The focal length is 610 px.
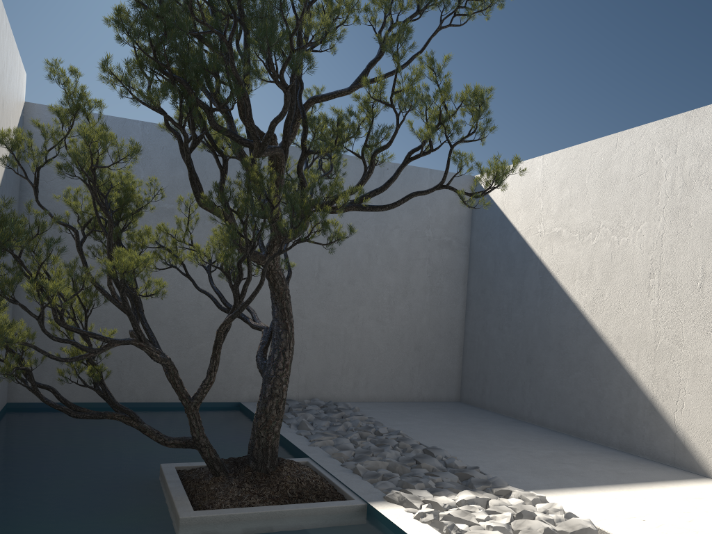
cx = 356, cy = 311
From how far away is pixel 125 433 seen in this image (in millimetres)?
4905

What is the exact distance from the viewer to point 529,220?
21.2ft

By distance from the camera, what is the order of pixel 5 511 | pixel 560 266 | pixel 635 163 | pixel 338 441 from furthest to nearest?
1. pixel 560 266
2. pixel 635 163
3. pixel 338 441
4. pixel 5 511

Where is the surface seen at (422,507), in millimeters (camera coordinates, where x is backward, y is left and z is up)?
(-3361, -363, -1073)

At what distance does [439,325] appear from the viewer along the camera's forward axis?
7361 mm

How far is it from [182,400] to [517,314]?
4209 millimetres

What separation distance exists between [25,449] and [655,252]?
16.3 ft

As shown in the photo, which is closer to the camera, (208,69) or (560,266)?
(208,69)

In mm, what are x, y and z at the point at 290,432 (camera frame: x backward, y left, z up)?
(-5116, 547, -1003)

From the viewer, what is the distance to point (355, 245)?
6.91m

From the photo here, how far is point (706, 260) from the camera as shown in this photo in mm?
4571

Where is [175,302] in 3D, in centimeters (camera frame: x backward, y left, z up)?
(-617, 181, 9)

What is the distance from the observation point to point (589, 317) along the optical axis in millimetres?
5617

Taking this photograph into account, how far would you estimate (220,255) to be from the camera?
3.06m

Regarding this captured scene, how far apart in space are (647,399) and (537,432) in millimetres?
1117

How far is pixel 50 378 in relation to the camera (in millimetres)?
5759

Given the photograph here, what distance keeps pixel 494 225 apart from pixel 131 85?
15.8ft

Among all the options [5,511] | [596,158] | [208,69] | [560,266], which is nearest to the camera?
[208,69]

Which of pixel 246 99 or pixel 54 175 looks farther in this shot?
pixel 54 175

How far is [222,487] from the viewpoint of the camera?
3.38 metres

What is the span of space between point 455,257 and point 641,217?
2.57 m

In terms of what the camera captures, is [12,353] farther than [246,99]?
Yes

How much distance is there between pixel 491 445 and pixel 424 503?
1827 mm
